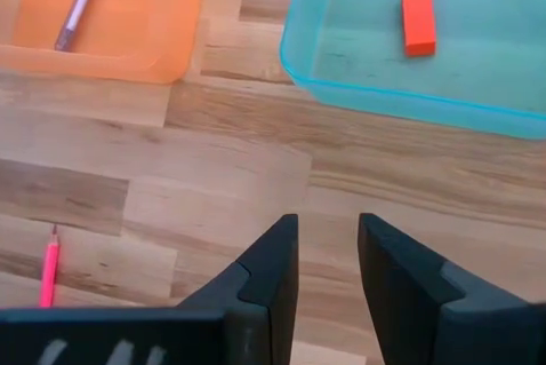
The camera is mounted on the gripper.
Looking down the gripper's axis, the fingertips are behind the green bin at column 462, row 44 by 178 mm.
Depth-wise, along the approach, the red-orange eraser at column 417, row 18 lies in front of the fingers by 180 mm.
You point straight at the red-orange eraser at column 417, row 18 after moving 72 mm to the right and 61 mm up.
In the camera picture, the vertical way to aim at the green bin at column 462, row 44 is up.
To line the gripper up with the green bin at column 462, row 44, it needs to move 105 mm to the right.
